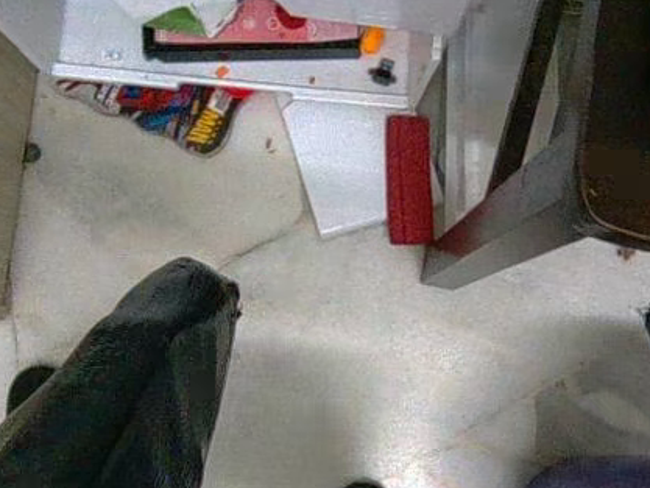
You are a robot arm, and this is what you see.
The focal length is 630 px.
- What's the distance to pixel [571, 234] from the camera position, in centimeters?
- 34.6 centimeters
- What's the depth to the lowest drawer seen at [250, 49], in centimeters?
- 66.1 centimeters
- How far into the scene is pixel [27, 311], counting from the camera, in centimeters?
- 69.4 centimeters
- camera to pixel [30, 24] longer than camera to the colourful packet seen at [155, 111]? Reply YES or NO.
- NO
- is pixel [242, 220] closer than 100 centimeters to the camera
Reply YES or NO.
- YES
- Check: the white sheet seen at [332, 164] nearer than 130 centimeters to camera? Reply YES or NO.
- YES
